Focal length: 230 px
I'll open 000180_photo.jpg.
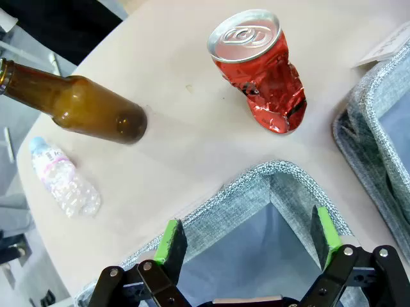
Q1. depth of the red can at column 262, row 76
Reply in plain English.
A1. Roughly 14.5 centimeters from the viewpoint.

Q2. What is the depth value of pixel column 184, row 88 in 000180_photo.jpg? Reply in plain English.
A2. Estimated at 27.8 centimeters.

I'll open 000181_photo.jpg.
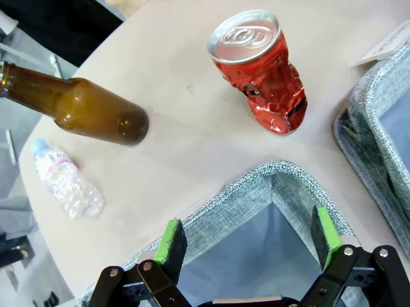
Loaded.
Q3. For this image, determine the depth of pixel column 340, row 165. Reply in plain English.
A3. Maybe 21.6 centimeters.

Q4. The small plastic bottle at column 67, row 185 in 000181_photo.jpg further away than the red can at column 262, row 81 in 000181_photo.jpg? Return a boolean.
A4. true

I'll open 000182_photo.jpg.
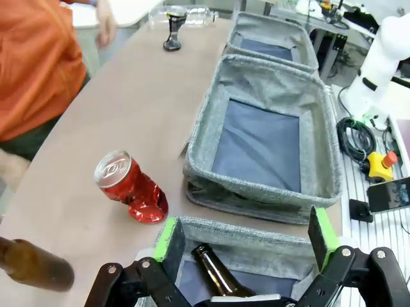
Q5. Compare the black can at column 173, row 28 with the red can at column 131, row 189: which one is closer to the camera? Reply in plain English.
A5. The red can is closer.

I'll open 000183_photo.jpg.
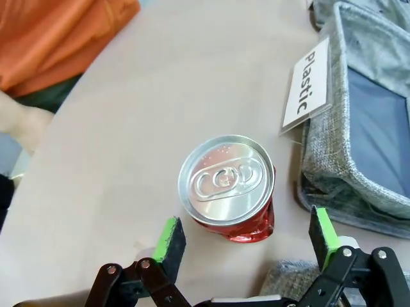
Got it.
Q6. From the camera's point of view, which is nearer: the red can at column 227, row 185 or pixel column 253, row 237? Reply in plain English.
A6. The red can at column 227, row 185.

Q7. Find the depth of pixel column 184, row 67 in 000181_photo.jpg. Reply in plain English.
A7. The camera is 28.4 centimeters from pixel column 184, row 67 in 000181_photo.jpg.

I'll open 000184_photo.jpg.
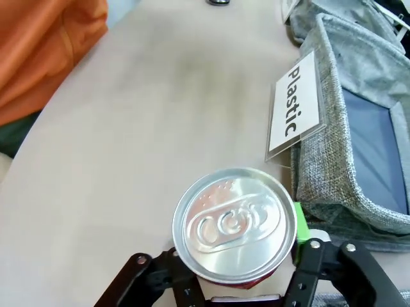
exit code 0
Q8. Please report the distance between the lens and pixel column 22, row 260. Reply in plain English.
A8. Approximately 16.8 centimeters.

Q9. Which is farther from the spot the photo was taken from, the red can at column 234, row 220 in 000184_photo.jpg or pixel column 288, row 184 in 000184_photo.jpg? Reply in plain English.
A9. Pixel column 288, row 184 in 000184_photo.jpg is the farther one.

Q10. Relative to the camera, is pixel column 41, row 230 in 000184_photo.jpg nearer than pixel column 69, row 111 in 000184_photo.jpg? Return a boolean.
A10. true

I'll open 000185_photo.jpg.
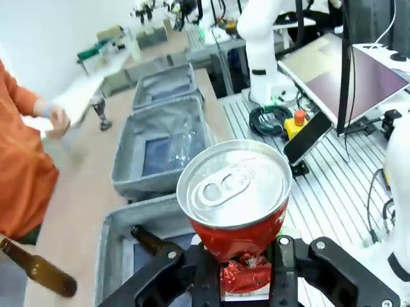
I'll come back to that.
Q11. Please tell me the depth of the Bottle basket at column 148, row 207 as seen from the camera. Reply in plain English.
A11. That's 40.8 centimeters.

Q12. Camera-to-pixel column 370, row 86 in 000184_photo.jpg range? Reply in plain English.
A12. Somewhere near 30.0 centimeters.

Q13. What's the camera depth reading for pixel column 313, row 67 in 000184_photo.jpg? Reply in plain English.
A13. 21.4 centimeters from the camera.

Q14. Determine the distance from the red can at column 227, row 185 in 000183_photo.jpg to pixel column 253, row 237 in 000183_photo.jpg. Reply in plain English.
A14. They're about 9.0 centimeters apart.

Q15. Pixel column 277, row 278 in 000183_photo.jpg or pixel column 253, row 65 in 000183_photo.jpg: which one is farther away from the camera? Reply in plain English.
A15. Pixel column 253, row 65 in 000183_photo.jpg is more distant.

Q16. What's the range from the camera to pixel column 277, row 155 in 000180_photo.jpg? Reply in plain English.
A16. Pixel column 277, row 155 in 000180_photo.jpg sits about 23.8 centimeters away.

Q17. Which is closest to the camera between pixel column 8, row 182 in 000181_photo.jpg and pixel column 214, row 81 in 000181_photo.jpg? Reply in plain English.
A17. Pixel column 214, row 81 in 000181_photo.jpg is closer.

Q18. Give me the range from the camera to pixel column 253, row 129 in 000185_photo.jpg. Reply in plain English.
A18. 84.3 centimeters, roughly.

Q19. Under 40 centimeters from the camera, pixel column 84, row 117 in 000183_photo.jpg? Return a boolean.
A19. true

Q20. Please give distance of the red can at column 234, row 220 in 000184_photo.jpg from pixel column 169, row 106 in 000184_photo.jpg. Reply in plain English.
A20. Best guess: 20.9 centimeters.

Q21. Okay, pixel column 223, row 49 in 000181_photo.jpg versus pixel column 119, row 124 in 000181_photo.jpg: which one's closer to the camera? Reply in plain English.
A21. Pixel column 223, row 49 in 000181_photo.jpg is nearer.

